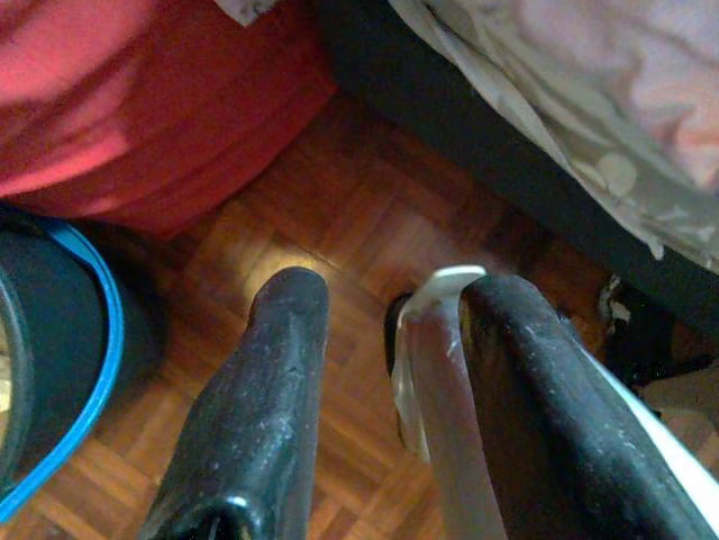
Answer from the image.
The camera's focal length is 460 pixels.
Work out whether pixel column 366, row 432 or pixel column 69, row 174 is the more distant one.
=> Pixel column 366, row 432
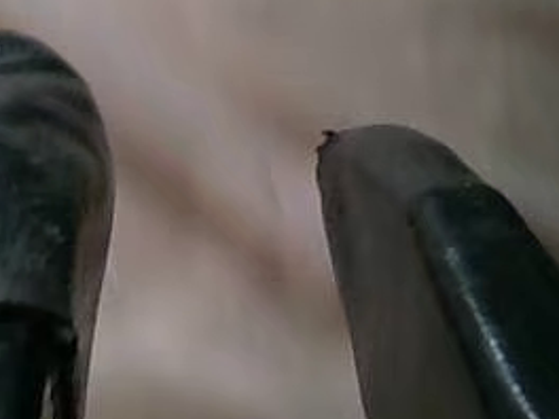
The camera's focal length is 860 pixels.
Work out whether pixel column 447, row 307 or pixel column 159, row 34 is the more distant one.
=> Pixel column 159, row 34
